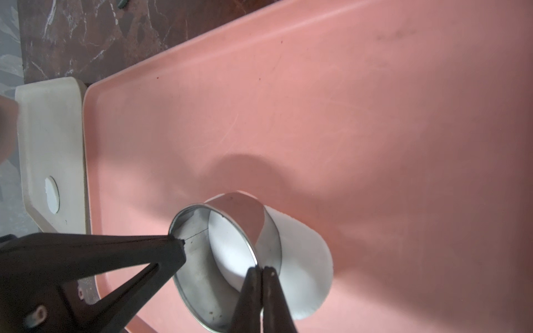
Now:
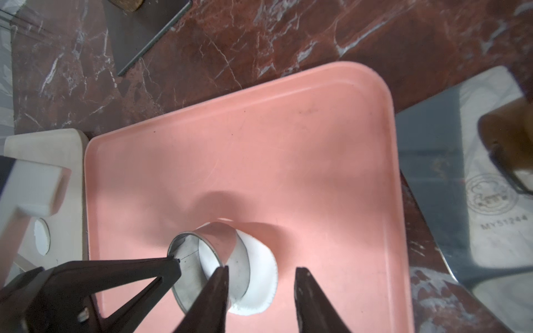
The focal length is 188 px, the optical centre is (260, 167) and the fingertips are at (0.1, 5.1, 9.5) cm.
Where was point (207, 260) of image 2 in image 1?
[220, 242]
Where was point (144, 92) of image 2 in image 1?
[149, 29]
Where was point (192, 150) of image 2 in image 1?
[204, 102]
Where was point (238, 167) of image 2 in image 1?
[266, 125]
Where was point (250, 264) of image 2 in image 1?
[283, 251]
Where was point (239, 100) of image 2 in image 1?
[274, 21]
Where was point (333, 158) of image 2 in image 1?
[432, 116]
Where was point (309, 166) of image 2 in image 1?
[385, 129]
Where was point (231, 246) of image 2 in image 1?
[258, 226]
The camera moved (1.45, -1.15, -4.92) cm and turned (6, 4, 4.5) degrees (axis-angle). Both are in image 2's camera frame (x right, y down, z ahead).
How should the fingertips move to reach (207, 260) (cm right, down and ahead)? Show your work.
In image 1: (220, 242)
Lens distortion: small, but non-square pixels can throw off triangulation
Estimated depth ≈ 18.3 cm
Right of the camera ≈ -5.2 cm
Down from the camera ≈ 8.4 cm
From the fingertips = (right, down, depth) - fingertips = (-5.2, 8.4, 18.3) - (0.1, 5.1, 9.5) = (-5.3, 3.3, 8.8) cm
Between the fingers? no
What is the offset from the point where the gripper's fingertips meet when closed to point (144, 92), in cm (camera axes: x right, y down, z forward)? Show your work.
In image 1: (149, 29)
Lens distortion: small
With the camera's turn undone = (149, 29) rotated by (-6, -4, -4.5) degrees = (129, 61)
Shift in y = 61 - 92 = -31 px
Pixels from centre = 61 - 167 = -106 px
Depth = (focal length · move down - pixels from centre · move ahead) / shift = (188 · (-1.15) - (-106) · (-4.92)) / (-31) = (-216.2 - 521.52) / (-31) = -737.72 / (-31) = 23.8 cm
Right of the camera ≈ -14.7 cm
Down from the camera ≈ -8.9 cm
From the fingertips = (right, down, depth) - fingertips = (-14.7, -8.9, 23.8) - (0.1, 5.1, 9.5) = (-14.8, -14.0, 14.3) cm
Between the fingers? no
